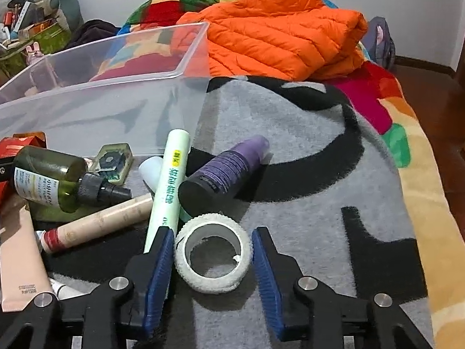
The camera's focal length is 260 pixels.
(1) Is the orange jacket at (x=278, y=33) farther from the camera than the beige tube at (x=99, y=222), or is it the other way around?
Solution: orange jacket
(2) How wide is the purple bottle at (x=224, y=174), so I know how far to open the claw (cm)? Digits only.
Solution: 2.5
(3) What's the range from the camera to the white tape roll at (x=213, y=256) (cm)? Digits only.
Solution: 14.0
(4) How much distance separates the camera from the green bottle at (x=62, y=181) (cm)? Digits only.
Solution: 14.8
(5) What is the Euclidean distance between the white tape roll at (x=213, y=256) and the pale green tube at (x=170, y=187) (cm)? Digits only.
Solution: 4.7
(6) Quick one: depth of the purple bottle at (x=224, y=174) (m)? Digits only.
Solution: 0.143
